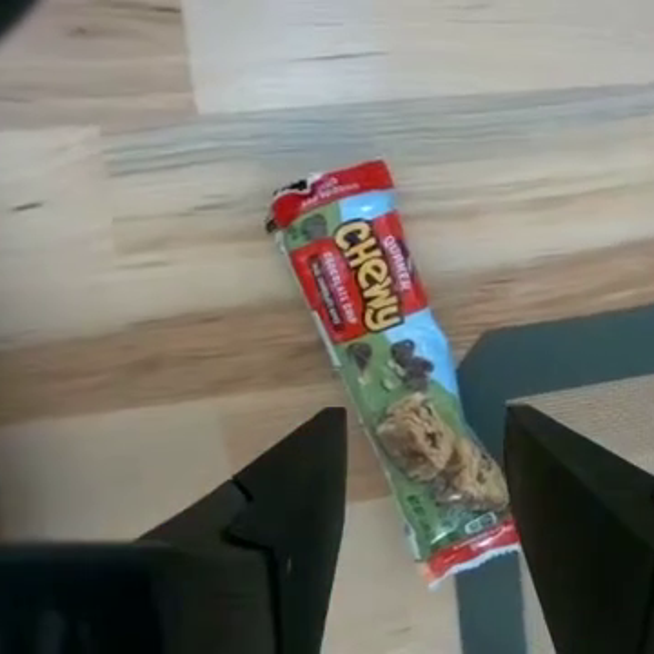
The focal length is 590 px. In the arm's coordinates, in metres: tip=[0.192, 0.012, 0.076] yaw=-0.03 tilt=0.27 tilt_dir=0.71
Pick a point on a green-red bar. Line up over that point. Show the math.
Green-red bar: at (395, 371)
Going straight down, the gripper lands at: (360, 354)
Error right in the image ≈ 0.010 m
Error up in the image ≈ -0.006 m
Image right, in the arm's axes = (cos(yaw), sin(yaw)) = (cos(-0.03), sin(-0.03)) = (1.000, -0.030)
Image up, in the arm's axes = (-sin(yaw), cos(yaw)) = (0.030, 1.000)
Move = error right * image right + error up * image up = 0.010 * (1.000, -0.030) + (-0.006) * (0.030, 1.000) = (0.010, -0.006) m
Target = tip + move = (0.192, 0.012) + (0.010, -0.006) = (0.202, 0.006) m
Length of the move = sqrt(0.010^2 + (-0.006)^2) = 0.012 m
Lined up before the move (within 0.02 m)? 0.012 < 0.02, so yes
